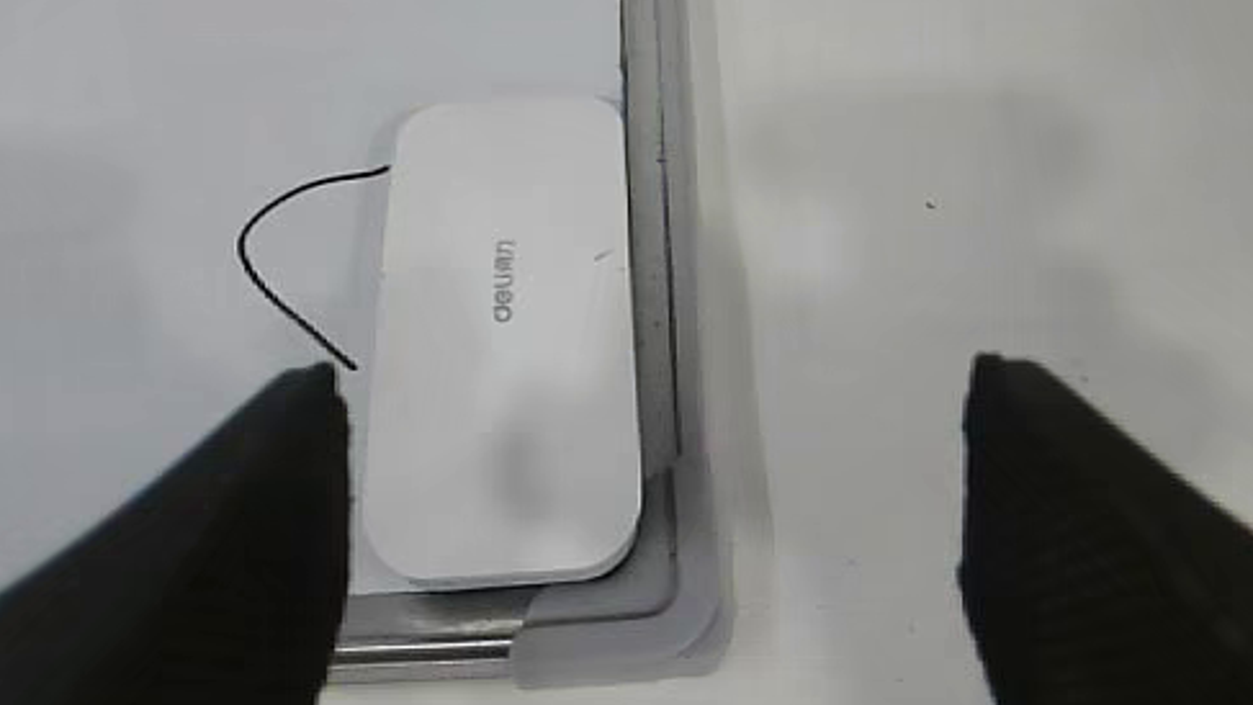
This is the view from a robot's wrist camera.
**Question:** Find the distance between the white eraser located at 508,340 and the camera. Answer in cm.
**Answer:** 29.4

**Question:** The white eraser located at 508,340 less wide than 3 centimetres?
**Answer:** No

